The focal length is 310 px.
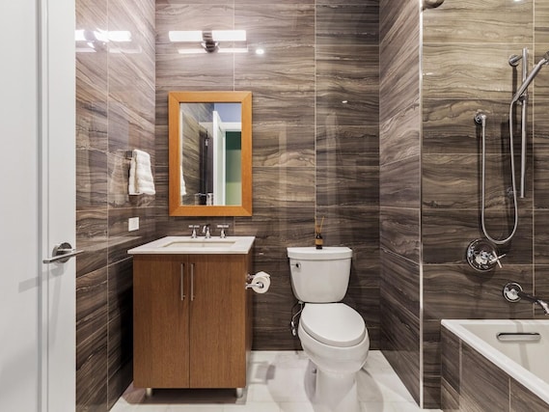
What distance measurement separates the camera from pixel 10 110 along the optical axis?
77cm

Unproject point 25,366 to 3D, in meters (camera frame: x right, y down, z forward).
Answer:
(-0.67, 0.43, 0.82)

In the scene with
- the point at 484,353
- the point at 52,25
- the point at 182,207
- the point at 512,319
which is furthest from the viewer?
the point at 182,207

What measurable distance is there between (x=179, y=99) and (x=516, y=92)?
2080mm

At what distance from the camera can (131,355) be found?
1924 millimetres

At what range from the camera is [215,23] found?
2323 millimetres

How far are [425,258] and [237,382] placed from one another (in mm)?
1223

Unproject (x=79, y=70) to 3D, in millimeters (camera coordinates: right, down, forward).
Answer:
(-861, -596, 1353)

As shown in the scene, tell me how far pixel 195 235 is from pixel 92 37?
1310 millimetres

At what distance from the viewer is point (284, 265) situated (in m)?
2.35

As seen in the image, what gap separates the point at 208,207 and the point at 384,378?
1.64 metres

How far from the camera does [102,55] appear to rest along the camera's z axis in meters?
1.56

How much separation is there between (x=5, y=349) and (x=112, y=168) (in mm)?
1090

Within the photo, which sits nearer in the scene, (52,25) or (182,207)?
(52,25)

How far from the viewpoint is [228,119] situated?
2.32m

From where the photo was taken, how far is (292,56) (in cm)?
234

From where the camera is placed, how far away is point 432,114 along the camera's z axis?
170cm

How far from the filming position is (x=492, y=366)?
130cm

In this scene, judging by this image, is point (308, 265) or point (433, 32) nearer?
point (433, 32)

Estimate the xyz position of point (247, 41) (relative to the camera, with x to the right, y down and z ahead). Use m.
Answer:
(-0.20, -1.23, 2.33)

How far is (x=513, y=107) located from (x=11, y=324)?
2276 millimetres

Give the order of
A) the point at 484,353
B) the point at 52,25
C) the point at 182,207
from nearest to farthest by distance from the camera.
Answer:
the point at 52,25
the point at 484,353
the point at 182,207
